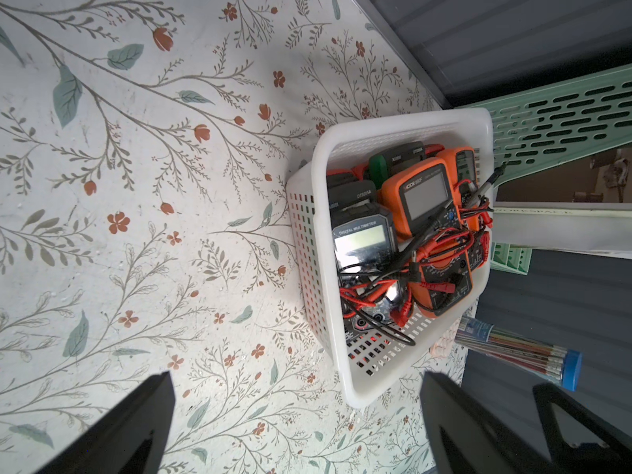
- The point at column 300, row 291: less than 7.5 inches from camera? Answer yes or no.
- No.
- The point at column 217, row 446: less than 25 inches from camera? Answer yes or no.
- Yes.
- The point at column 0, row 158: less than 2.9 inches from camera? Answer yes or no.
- No.
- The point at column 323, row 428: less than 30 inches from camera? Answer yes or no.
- Yes.
